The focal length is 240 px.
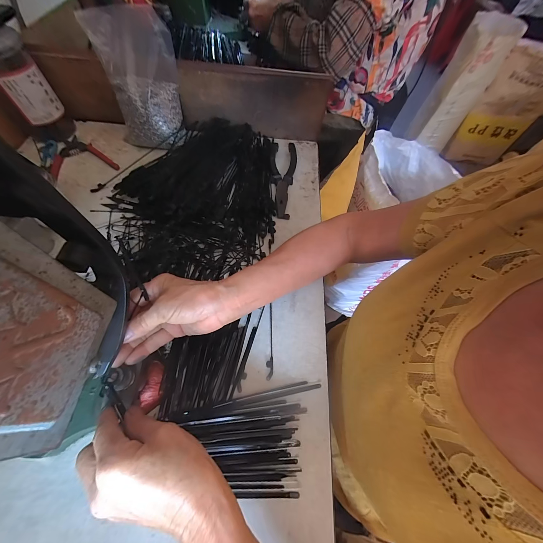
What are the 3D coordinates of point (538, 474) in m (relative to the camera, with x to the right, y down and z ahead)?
(0.140, 0.106, 0.125)

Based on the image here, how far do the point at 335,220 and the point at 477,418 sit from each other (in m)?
0.244

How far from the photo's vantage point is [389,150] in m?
0.803

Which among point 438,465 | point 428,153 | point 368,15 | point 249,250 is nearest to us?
point 438,465

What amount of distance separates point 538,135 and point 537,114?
249 millimetres

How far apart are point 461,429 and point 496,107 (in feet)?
6.578

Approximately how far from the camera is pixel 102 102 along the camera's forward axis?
497 millimetres

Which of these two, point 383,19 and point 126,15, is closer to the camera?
point 126,15

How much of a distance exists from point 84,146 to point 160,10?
567mm

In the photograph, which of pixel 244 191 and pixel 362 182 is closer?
pixel 244 191

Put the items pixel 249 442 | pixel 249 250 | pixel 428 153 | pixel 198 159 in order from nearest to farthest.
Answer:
pixel 249 442 < pixel 249 250 < pixel 198 159 < pixel 428 153

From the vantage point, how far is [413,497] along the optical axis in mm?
170

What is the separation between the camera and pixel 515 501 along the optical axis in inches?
5.07

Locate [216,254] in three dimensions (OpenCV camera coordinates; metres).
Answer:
(-0.085, -0.027, 0.370)

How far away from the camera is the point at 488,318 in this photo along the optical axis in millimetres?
158

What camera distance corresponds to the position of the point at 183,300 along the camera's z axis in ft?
0.767

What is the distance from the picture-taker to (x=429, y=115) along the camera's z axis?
54.40 inches

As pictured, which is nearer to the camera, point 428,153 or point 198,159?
point 198,159

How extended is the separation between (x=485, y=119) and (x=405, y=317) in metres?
1.938

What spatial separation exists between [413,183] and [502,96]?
1.176 m

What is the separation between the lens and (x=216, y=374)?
0.291 meters

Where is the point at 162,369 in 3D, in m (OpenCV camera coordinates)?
(-0.133, 0.118, 0.288)

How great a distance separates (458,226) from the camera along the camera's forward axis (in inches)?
8.31
